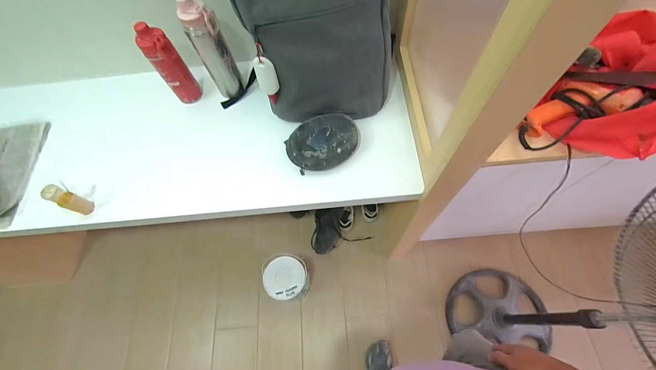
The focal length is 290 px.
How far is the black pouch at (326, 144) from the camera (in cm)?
72.2
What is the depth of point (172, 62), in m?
0.72
